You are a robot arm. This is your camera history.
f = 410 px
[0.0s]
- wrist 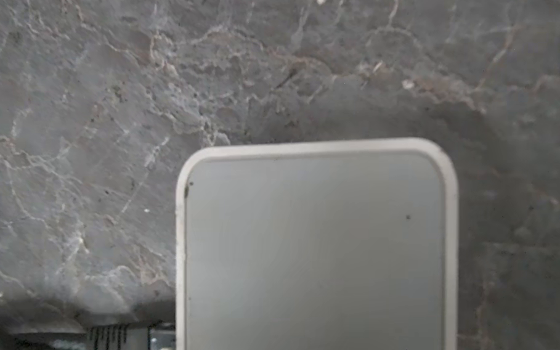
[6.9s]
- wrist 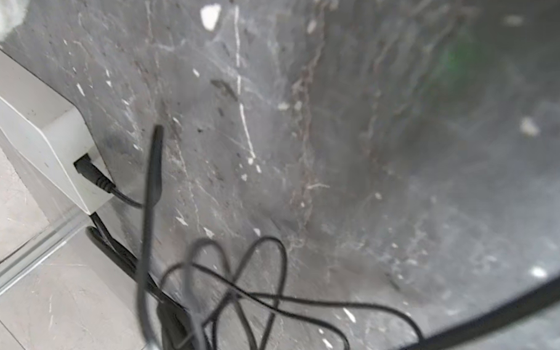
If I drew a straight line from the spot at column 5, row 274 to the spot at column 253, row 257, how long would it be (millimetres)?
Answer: 797 millimetres
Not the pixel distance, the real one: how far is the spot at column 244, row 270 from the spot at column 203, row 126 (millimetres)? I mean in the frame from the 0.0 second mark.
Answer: 50 millimetres
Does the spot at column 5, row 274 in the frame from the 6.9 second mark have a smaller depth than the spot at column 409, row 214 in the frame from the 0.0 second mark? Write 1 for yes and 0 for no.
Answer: 0
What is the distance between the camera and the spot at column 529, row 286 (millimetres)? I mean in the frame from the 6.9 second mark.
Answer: 86 millimetres
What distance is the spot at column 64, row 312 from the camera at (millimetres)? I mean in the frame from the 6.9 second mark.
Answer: 778 millimetres
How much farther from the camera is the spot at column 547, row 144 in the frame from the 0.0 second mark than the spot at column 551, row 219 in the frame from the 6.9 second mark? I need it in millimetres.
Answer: 38 millimetres
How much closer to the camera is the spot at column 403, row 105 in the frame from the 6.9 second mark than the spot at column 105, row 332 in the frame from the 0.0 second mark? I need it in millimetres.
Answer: 43 millimetres
